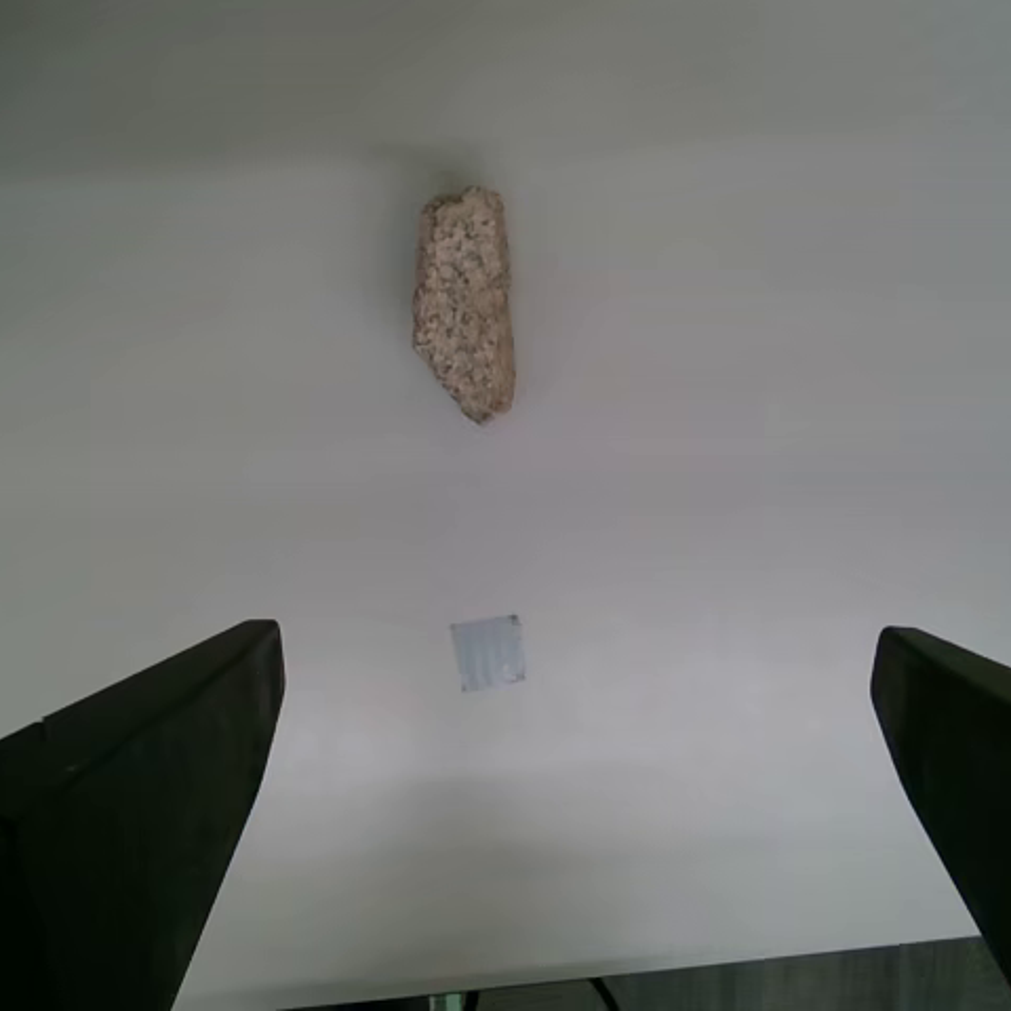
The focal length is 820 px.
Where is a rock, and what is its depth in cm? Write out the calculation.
Location: (464, 331)
Edges: (456, 197), (467, 414)
Size in the image = √((467 − 456)² + (414 − 197)²) = 217 px
Actual size ≈ 6.3 cm
Depth = focal length × actual size / size in the image = 820 × 6.3 / 217 = 23.8 cm
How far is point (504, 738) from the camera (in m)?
0.297
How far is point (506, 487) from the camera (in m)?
0.280
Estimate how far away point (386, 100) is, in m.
0.255
